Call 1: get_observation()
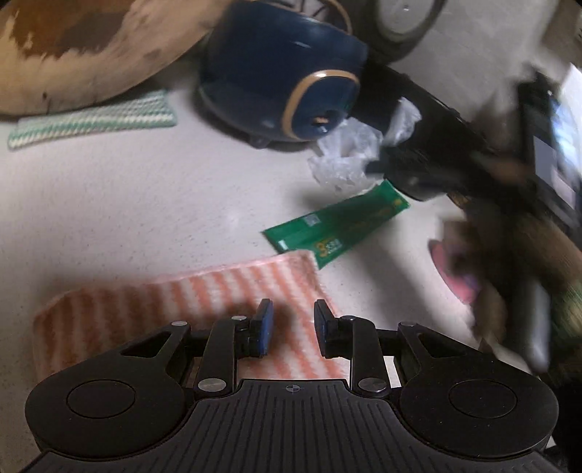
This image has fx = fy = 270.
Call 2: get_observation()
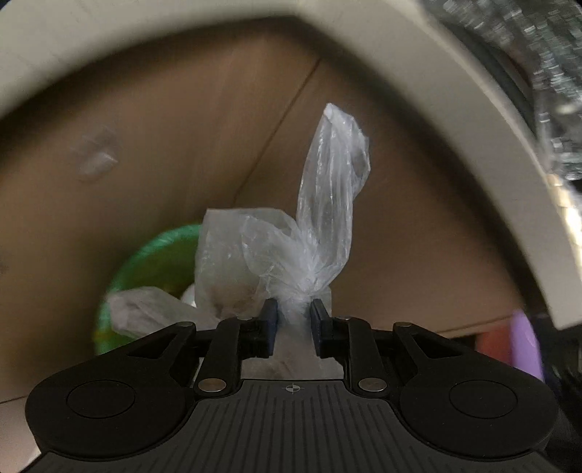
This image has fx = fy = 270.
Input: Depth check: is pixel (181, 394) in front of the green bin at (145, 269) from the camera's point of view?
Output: yes
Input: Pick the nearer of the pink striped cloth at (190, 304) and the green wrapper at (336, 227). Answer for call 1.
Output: the pink striped cloth
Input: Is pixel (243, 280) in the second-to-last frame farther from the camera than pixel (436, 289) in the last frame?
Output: no
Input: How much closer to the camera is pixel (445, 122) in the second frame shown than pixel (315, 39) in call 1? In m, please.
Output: 0.069 metres
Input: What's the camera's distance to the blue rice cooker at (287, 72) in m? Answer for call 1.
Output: around 0.247 metres
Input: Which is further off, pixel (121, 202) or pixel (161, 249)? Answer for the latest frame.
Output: pixel (161, 249)
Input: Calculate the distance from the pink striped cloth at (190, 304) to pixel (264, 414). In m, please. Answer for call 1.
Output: around 0.140 metres
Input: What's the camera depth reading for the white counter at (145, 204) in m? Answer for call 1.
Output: around 0.217 metres
